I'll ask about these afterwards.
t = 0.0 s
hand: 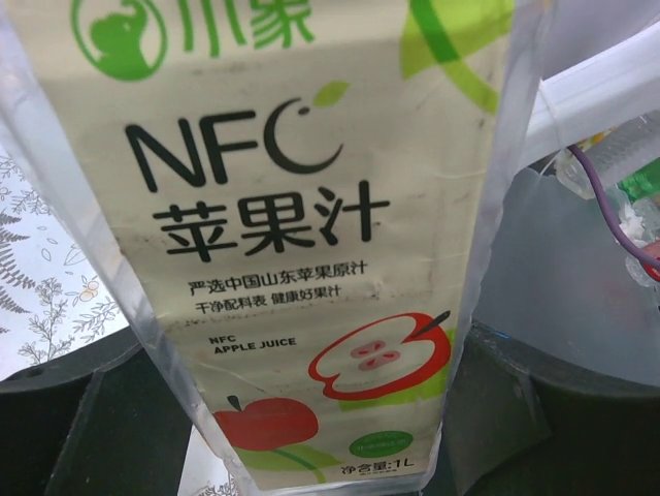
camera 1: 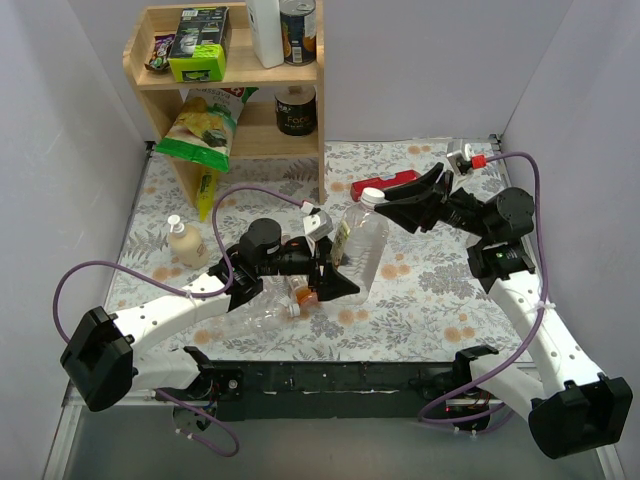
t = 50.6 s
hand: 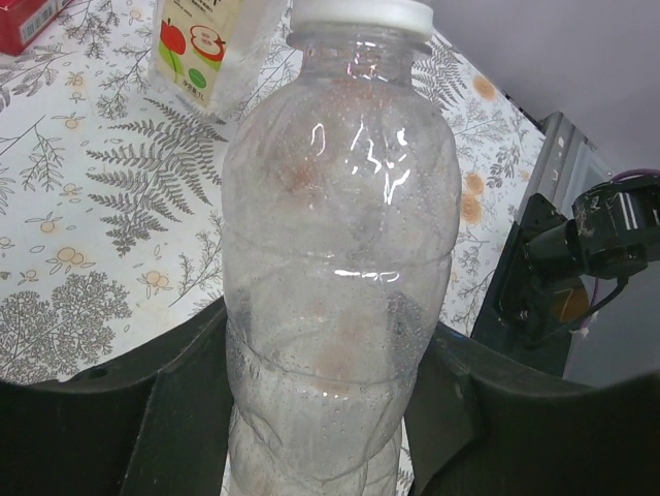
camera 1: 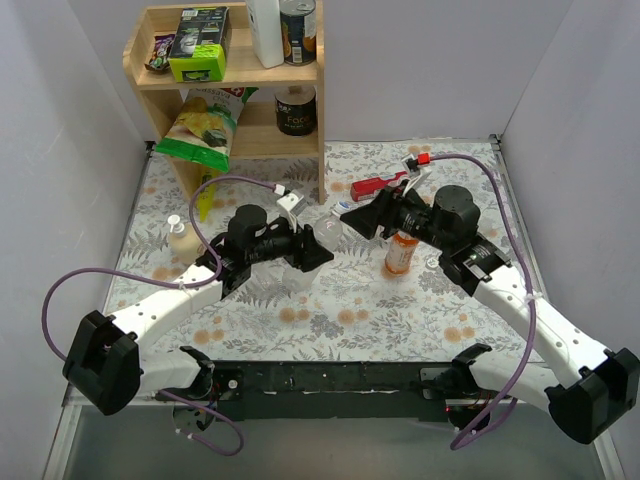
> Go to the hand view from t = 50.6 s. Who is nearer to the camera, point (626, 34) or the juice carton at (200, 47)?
juice carton at (200, 47)
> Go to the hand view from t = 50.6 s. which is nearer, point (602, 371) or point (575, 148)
point (602, 371)
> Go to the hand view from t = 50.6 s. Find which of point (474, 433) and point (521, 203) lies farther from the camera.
point (521, 203)
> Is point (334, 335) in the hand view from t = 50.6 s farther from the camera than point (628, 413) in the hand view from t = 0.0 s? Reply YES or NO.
YES
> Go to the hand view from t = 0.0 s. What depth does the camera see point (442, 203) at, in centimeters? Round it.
6
